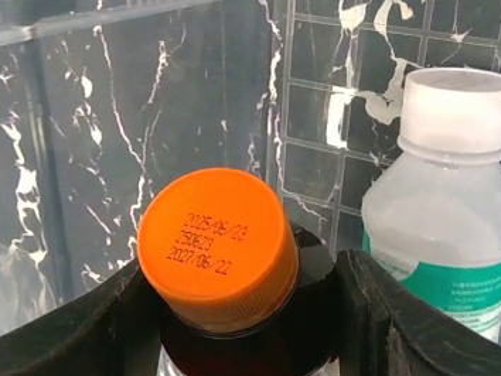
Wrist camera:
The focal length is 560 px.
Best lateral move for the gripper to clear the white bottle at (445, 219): left.
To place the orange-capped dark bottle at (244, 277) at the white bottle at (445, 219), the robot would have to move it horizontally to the right in the image.
